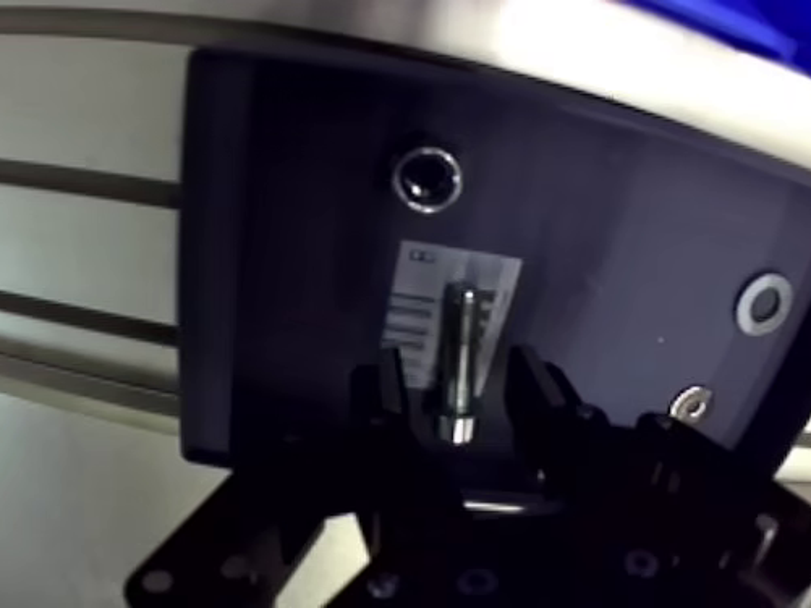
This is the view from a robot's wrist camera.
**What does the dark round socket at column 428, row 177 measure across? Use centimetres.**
1.8cm

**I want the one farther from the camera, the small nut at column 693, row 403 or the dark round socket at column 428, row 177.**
The small nut

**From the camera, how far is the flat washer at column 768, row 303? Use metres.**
0.175m

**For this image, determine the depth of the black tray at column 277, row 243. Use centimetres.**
17.7cm

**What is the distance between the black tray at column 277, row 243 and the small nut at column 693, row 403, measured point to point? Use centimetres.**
15.6cm

